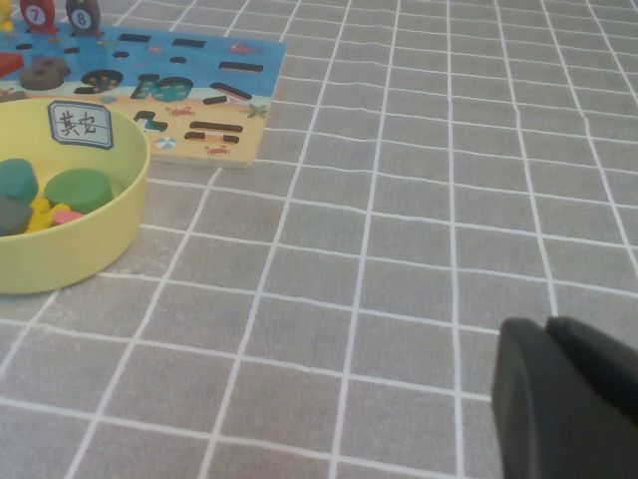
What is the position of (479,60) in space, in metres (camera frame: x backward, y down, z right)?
(-0.502, -0.154, 0.140)

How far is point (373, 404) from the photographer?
0.824 feet

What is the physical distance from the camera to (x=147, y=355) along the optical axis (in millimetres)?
265

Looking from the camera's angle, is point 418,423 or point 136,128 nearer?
point 418,423

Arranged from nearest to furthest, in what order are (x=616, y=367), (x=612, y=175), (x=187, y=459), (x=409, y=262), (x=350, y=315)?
(x=616, y=367) < (x=187, y=459) < (x=350, y=315) < (x=409, y=262) < (x=612, y=175)

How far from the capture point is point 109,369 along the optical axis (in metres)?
0.259

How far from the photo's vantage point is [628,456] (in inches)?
2.66

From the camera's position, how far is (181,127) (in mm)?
403

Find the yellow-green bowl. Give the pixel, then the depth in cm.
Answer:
(120,215), 28.2 cm

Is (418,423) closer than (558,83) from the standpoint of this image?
Yes

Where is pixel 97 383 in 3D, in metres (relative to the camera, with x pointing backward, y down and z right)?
(-0.254, 0.057, -0.089)

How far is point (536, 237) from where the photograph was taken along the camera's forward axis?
33.6 cm

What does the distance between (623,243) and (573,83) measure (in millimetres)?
194

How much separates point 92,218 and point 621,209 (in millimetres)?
293

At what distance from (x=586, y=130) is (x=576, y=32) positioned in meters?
0.178

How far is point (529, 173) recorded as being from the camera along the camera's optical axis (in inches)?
15.03

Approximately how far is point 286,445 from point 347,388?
36mm

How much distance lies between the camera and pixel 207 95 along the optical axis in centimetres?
43.5
